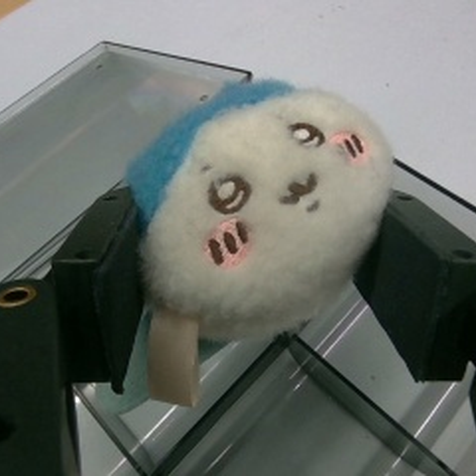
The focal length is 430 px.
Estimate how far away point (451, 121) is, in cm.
20.0
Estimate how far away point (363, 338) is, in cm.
15.5
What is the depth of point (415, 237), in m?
0.077
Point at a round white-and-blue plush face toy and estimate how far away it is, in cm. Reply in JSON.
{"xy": [260, 177], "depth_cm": 7.5}
